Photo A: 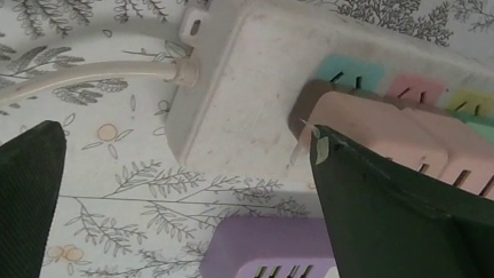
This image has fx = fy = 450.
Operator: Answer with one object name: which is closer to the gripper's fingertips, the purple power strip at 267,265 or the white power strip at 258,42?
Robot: the white power strip
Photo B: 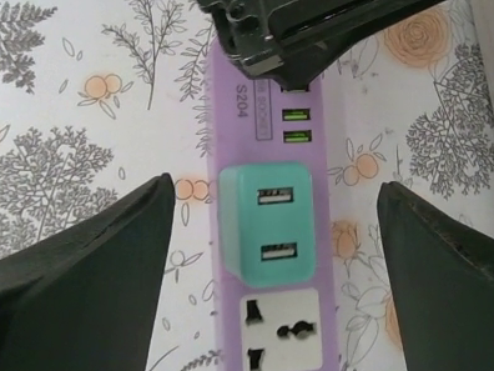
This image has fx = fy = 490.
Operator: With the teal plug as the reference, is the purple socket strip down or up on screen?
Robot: up
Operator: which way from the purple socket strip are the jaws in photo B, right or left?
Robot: right
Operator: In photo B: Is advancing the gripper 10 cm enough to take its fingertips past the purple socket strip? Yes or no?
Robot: yes
